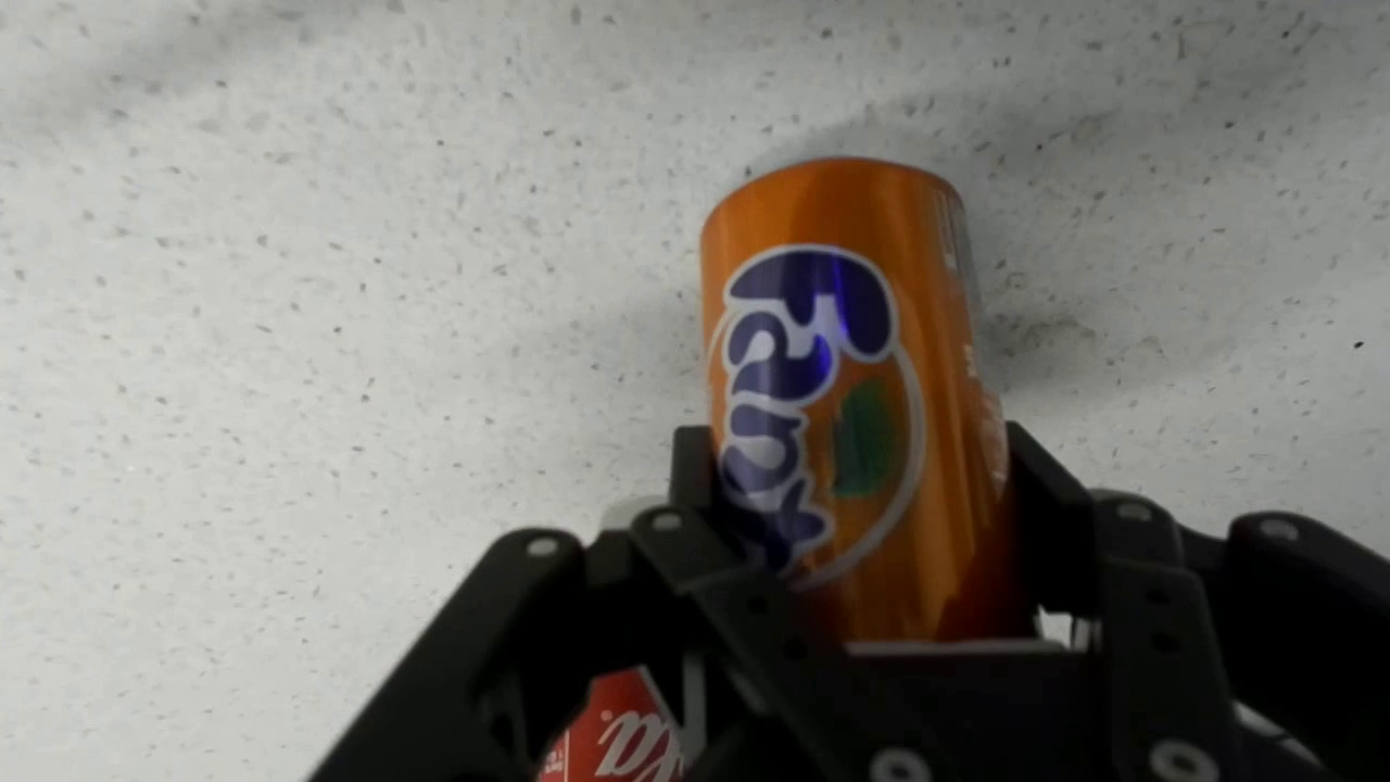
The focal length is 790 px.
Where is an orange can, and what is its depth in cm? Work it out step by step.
Location: (856, 421)
Opposite edges: (712, 427), (986, 388)
Apparent size = √((986 − 712)² + (427 − 388)²) = 277 px
Physical size ≈ 5.0 cm
Distance from the camera = focal length × physical size / apparent size = 790 × 5.0 / 277 = 14.3 cm
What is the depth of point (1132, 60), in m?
0.177
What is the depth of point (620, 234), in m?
0.192
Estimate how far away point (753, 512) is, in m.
0.135
